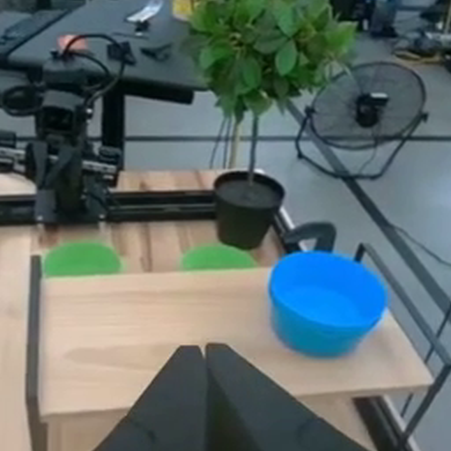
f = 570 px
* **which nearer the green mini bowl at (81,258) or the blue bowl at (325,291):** the blue bowl
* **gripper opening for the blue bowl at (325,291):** 11.6 centimetres
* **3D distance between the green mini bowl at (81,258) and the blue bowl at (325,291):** 39.4 centimetres
